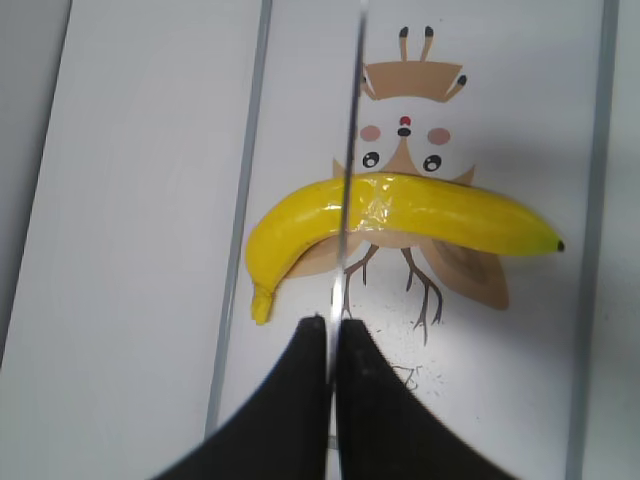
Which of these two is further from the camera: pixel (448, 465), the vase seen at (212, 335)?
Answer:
Not found.
